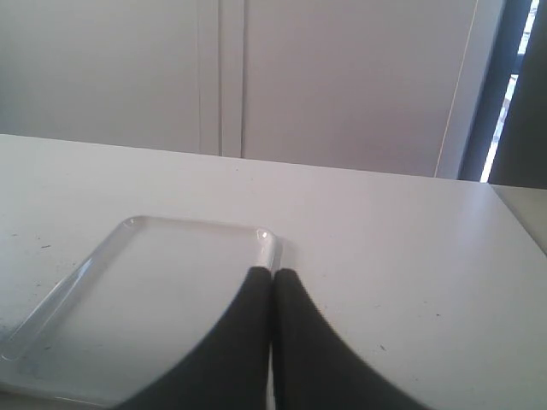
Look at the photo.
**what is distance of point (163, 368) to the camera
[cm]**
33.8

**Depth estimate for point (421, 344), please. [cm]**
37.6

**What is the true 3D distance from point (421, 344) to point (163, 368) (cm)?**
22.2

**what is distance between point (26, 251) and point (430, 304)
[cm]**
44.0

**Work out whether point (489, 304) or point (277, 219) is the more distant one.**
point (277, 219)

**Find the depth of point (26, 251). [cm]**
47.7

**How far off is point (214, 16) from whoever took this picture (cm)?**
90.1

**I need to know if point (430, 304) is closer than 80 centimeters to the camera. Return a boolean.**
true

